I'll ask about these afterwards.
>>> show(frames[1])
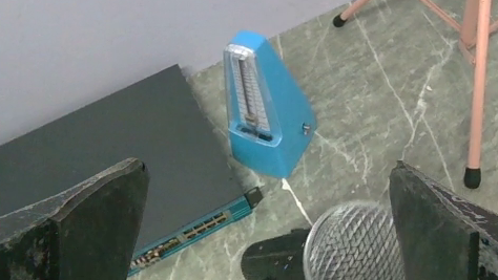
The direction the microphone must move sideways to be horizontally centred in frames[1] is left.
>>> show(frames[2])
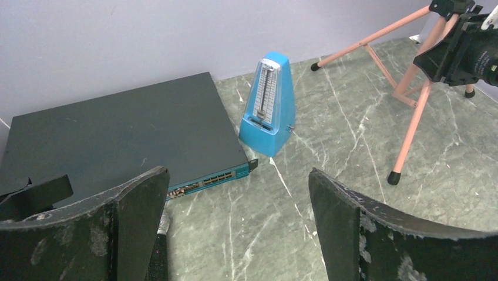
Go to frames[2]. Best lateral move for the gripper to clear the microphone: right.
